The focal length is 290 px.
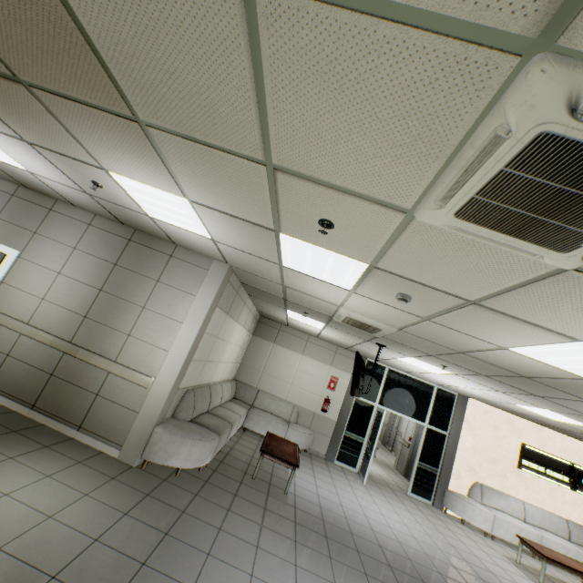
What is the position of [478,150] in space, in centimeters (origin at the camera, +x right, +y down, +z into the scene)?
(81, -61, 126)

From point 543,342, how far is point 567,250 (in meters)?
1.92

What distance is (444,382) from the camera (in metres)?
8.04

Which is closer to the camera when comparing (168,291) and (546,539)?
(168,291)

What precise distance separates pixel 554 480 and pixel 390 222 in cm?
1120

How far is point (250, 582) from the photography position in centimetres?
295

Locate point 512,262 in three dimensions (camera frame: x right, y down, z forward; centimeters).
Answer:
(149, -19, 197)

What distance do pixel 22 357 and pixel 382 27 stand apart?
614cm

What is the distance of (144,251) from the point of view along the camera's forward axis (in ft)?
16.6

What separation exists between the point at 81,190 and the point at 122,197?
3.35 ft

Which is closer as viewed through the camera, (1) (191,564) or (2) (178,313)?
(1) (191,564)

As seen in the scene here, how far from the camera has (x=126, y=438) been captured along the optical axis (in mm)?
4305

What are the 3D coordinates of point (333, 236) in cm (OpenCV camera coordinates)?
(38, -49, 258)

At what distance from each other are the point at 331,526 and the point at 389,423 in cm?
1391

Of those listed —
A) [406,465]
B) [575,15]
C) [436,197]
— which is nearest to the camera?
[575,15]

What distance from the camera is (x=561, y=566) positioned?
19.7 feet

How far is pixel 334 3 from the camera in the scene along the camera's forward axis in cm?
101

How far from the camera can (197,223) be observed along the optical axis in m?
3.63

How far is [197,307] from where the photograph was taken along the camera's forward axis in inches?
188

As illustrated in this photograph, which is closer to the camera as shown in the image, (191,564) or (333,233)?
(333,233)

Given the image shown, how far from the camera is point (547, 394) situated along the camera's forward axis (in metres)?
5.02

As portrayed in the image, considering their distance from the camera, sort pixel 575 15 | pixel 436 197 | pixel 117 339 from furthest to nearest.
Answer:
pixel 117 339
pixel 436 197
pixel 575 15

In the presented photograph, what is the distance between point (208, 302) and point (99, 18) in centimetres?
372
